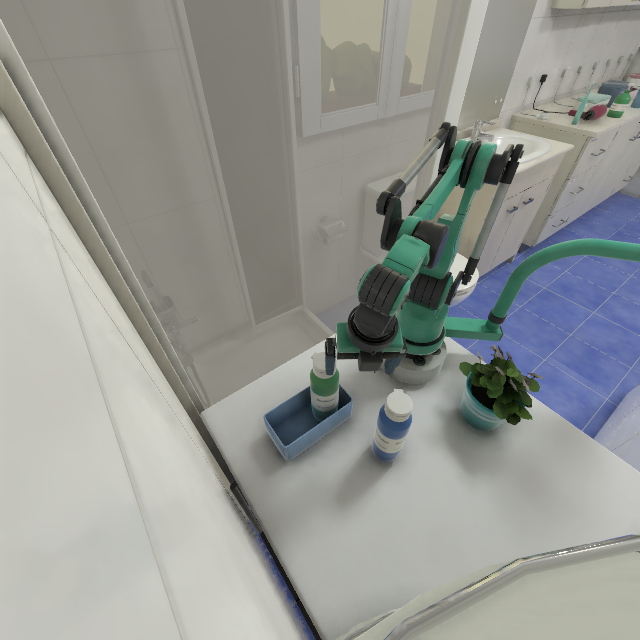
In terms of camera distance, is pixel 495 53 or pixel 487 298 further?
pixel 487 298

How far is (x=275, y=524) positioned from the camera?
0.50 m

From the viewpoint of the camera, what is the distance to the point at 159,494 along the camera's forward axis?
0.12 metres

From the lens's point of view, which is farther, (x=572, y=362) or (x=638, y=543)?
(x=572, y=362)

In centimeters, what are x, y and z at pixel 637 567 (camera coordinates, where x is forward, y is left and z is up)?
(13.4, -13.2, -10.3)

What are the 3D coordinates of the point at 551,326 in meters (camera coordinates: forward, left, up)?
(1.944, -1.398, -0.039)

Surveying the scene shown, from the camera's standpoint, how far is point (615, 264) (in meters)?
2.38

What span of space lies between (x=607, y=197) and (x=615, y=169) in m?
0.45

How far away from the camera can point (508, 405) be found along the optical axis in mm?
521

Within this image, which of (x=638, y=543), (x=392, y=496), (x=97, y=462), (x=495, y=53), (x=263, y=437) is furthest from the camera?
(x=495, y=53)

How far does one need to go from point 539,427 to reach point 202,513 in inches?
25.21

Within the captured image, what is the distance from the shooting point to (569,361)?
1.76 m

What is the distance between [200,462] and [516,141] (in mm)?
2361

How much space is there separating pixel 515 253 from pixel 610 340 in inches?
31.72

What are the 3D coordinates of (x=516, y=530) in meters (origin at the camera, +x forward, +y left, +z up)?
(0.488, -0.298, -0.319)

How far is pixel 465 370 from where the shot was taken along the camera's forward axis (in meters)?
0.59

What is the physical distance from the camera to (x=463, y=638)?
0.12 meters

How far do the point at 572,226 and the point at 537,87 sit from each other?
1.22 meters

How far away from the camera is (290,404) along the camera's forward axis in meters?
0.59

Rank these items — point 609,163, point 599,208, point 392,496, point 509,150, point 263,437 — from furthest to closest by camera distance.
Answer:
point 599,208
point 609,163
point 263,437
point 392,496
point 509,150

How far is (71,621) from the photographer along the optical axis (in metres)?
0.04

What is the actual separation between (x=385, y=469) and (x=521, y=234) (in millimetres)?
2215

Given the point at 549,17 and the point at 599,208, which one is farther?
the point at 599,208
